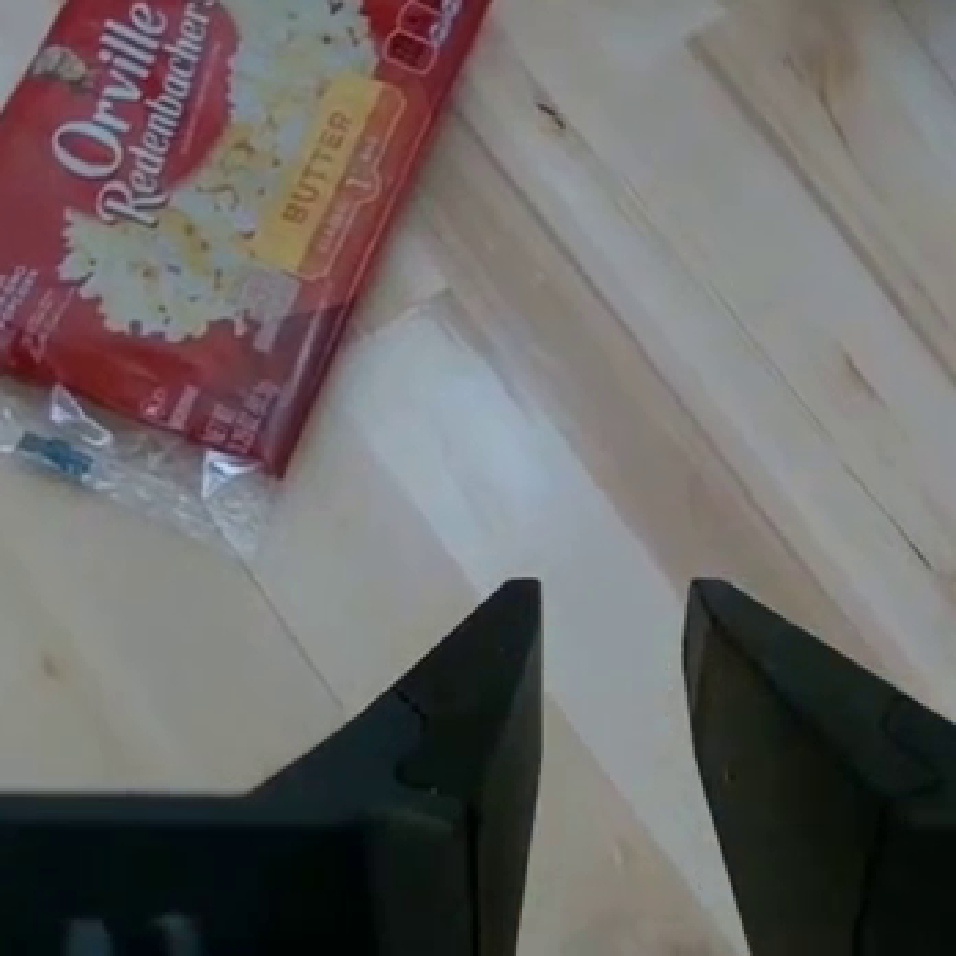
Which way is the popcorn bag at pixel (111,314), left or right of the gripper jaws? left
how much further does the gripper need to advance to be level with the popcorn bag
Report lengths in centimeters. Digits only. 12.0
